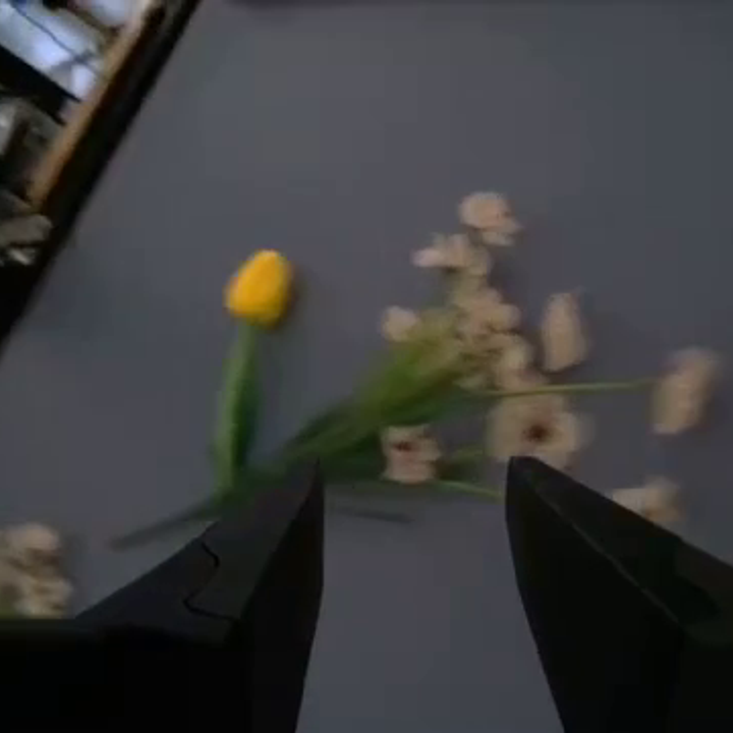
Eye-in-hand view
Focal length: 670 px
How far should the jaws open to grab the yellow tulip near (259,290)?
3.5 centimeters

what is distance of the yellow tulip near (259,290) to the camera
Around 39.1 centimeters.

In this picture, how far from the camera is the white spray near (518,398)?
27.4 centimeters, roughly.

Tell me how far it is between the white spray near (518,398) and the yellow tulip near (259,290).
They're about 18.0 centimeters apart.

